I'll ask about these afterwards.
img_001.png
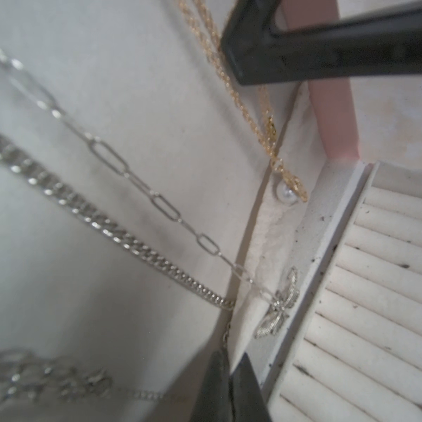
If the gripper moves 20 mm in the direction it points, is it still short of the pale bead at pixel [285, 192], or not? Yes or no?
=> yes
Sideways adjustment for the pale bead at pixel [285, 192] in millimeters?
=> right by 32
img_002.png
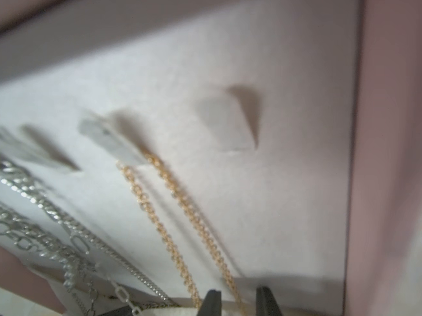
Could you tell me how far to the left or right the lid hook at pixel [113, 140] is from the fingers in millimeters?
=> left by 32
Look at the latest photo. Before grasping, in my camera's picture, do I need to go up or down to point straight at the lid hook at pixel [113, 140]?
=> up
